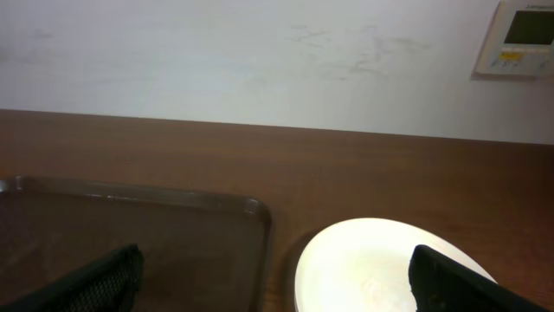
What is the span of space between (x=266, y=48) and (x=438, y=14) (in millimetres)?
328

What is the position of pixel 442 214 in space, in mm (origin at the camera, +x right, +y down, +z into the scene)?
(231, 82, 382)

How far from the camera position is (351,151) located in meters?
0.542

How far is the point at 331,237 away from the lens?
11.69 inches

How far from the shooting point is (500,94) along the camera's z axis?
0.571 meters

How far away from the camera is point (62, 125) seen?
1.998 ft

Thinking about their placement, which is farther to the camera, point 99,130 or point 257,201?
point 99,130

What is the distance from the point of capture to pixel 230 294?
0.269 meters

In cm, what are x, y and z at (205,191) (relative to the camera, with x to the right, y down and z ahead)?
(-10.2, 5.4, 41.6)

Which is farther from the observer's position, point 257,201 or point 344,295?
point 257,201

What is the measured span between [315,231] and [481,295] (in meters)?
0.291

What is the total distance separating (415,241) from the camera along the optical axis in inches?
11.95

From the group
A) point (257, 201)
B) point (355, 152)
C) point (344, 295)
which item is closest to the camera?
point (344, 295)

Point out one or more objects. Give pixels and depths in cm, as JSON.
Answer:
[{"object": "control panel", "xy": [519, 39], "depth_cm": 52.0}, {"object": "white wall", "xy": [259, 52], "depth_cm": 57.2}]

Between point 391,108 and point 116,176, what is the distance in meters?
0.546

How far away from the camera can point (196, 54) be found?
58.4cm

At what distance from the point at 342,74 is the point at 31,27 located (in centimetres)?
65.7

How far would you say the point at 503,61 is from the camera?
53.9cm
